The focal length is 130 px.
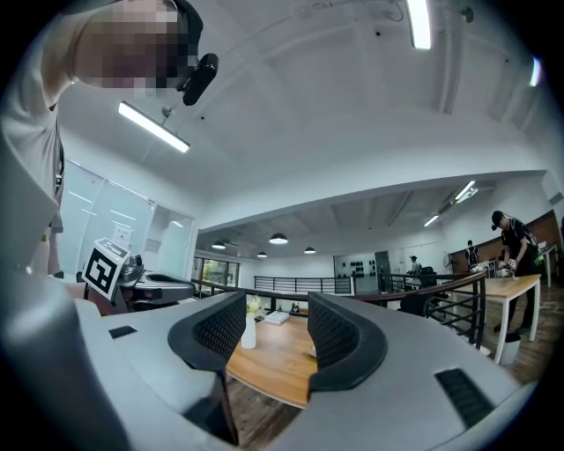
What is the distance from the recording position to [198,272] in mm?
5916

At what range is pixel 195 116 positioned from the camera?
179.7 centimetres

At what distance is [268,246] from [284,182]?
6266 millimetres

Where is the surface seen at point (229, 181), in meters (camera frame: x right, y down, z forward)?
(-1.188, -1.046, 2.951)

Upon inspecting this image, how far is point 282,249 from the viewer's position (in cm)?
788.4

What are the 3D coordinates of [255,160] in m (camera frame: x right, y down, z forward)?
(-0.539, -1.422, 2.700)

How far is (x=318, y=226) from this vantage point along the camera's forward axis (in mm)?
6429

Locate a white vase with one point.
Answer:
(248, 333)

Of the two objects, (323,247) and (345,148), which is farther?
(323,247)

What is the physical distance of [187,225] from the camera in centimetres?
278.9

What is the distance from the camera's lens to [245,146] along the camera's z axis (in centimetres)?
254.9

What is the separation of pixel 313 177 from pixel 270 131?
1353 millimetres

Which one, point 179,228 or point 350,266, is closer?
point 179,228

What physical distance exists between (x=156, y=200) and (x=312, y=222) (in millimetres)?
5566

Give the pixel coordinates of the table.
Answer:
[273,365]

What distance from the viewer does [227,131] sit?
2.198m

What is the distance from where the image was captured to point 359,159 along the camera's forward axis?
1587 millimetres

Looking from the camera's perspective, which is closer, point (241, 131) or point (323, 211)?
point (241, 131)

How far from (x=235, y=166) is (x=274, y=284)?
7068 millimetres
